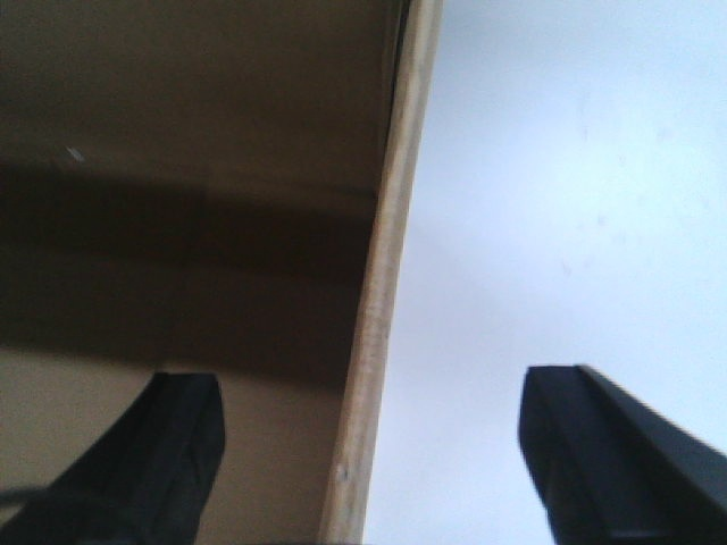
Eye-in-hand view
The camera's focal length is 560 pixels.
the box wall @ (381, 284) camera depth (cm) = 12.2
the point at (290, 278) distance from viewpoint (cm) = 38.5
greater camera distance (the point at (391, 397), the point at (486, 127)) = point at (486, 127)
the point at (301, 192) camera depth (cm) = 41.4
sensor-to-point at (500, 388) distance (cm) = 40.2
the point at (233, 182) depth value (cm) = 42.1
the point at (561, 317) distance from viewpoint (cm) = 41.8
